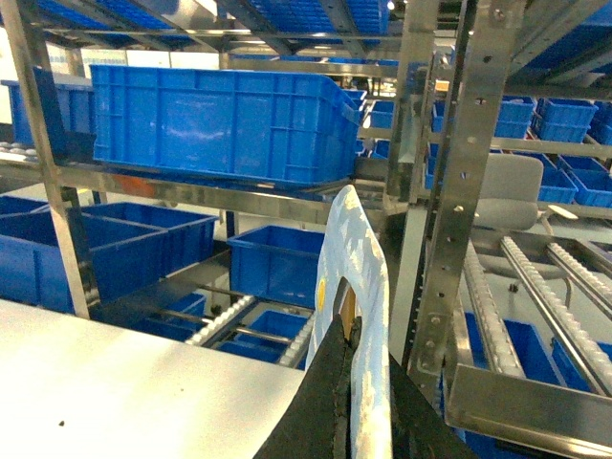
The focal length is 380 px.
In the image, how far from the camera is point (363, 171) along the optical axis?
897mm

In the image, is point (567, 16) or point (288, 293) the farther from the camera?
point (288, 293)

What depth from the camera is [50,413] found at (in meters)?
0.618

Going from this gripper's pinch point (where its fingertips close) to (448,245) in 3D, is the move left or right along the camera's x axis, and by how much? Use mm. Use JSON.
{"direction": "right", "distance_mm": 190}

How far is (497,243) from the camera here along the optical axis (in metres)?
1.137

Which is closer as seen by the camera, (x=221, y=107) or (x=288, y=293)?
(x=221, y=107)

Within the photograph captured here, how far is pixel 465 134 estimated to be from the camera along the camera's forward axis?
508 millimetres

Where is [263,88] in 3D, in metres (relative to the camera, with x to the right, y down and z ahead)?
(-0.073, -0.227, 0.582)

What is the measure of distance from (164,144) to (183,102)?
77 mm

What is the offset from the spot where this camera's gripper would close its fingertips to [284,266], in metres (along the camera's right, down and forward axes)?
(-0.092, 0.069, 1.080)

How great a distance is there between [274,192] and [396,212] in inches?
7.92

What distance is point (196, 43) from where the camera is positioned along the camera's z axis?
1.218m

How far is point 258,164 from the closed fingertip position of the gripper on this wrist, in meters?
0.534

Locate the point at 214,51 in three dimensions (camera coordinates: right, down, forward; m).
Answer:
(-0.310, -0.597, 1.218)

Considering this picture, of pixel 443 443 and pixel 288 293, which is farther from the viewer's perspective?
pixel 288 293

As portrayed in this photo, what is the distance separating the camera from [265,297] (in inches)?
48.52

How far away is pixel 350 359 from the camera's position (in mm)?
78

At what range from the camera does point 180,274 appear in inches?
47.03

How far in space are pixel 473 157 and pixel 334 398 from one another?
51.7 cm

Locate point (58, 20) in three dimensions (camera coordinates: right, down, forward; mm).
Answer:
(-764, -656, 1147)

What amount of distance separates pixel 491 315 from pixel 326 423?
757 millimetres

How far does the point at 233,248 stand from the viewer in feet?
3.985

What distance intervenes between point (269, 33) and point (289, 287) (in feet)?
2.378

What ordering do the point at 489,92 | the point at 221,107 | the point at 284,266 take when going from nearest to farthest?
the point at 489,92 < the point at 221,107 < the point at 284,266

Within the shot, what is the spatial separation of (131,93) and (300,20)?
50.2cm

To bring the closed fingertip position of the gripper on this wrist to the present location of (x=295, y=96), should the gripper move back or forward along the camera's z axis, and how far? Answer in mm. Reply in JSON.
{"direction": "forward", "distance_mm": 471}

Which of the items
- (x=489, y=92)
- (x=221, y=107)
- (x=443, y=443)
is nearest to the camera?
(x=443, y=443)
